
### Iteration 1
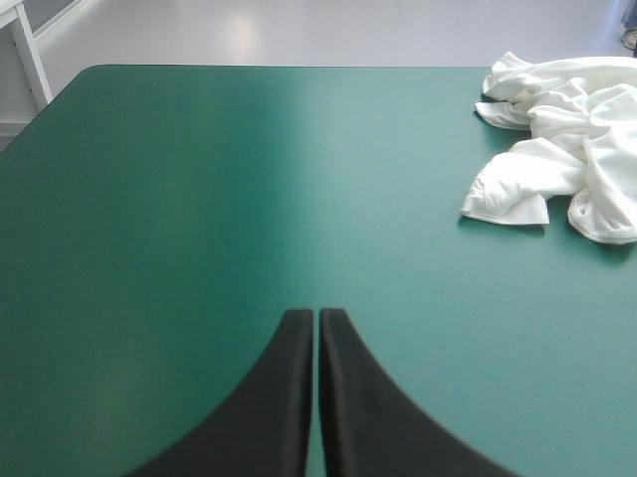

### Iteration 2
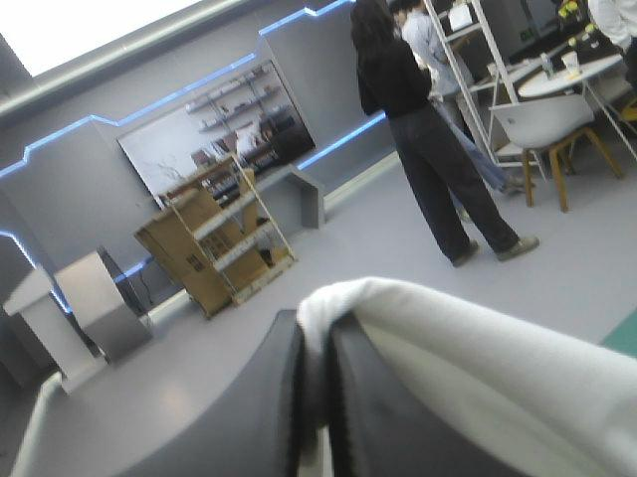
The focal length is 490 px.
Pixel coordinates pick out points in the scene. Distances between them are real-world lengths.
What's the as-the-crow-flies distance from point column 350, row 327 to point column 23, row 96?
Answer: 5047 millimeters
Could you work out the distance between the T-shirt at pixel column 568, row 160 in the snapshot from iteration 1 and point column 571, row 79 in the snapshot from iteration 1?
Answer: 131 millimeters
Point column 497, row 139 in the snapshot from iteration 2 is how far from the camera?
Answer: 3784 millimeters
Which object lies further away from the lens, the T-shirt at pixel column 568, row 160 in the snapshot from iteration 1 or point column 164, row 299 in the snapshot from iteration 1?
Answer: the T-shirt at pixel column 568, row 160 in the snapshot from iteration 1
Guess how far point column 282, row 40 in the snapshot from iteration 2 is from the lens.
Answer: 5175 millimeters
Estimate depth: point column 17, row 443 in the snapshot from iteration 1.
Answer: 272 millimeters
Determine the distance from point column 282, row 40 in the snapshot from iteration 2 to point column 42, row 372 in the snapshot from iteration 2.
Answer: 4039 millimeters
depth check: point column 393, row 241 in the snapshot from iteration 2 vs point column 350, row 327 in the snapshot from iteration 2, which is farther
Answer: point column 393, row 241 in the snapshot from iteration 2
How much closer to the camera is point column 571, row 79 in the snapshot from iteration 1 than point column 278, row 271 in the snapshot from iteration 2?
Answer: 3426 millimeters
